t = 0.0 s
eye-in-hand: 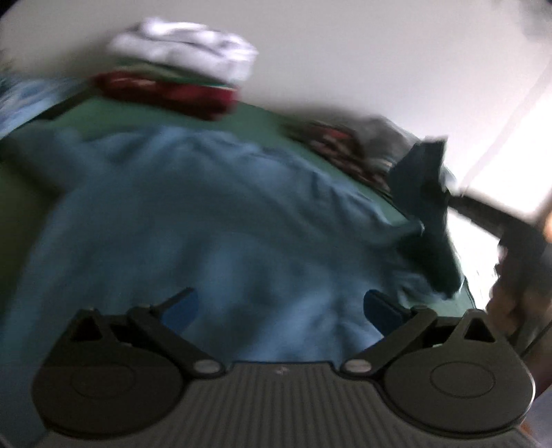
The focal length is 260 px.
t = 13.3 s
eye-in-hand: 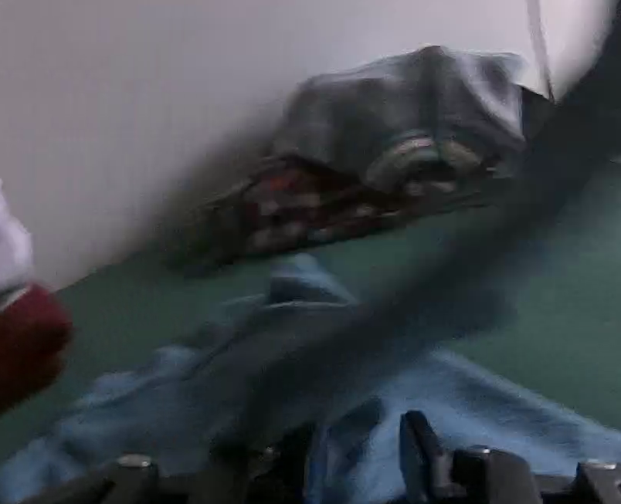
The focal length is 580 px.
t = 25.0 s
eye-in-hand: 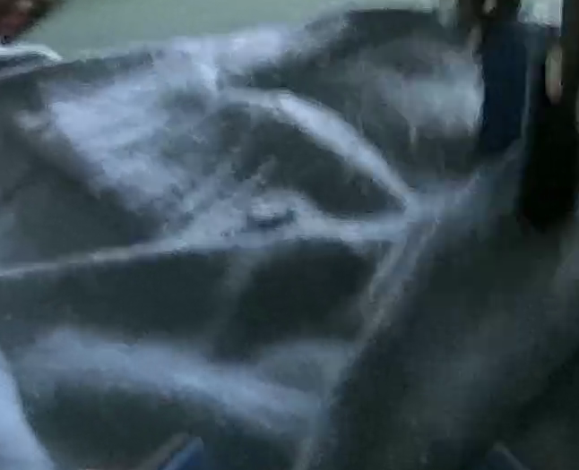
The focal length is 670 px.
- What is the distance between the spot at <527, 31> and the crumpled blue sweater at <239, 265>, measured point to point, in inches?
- 4.6 inches
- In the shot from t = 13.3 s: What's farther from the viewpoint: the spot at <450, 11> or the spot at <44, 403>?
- the spot at <450, 11>
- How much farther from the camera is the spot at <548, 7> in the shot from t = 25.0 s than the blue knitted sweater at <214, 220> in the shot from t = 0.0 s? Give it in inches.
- 2.2 inches
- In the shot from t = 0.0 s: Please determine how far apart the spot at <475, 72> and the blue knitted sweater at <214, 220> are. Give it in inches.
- 29.6 inches
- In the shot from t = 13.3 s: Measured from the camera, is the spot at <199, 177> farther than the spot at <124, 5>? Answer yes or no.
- yes
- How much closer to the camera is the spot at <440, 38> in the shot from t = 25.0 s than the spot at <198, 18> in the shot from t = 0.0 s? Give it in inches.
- 5.4 inches
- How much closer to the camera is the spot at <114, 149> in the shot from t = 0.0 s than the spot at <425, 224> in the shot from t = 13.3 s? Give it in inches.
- 8.9 inches
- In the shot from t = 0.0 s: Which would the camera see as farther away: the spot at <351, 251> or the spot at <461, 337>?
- the spot at <351, 251>
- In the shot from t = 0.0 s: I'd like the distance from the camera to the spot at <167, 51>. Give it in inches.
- 12.3 inches
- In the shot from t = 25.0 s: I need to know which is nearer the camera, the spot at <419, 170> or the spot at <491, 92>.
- the spot at <491, 92>
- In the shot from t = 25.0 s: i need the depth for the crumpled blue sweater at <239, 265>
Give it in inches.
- 8.7 inches
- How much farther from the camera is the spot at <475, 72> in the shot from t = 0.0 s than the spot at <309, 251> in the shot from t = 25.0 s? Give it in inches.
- 9.0 inches
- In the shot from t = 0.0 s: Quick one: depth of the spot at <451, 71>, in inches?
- 18.2 inches
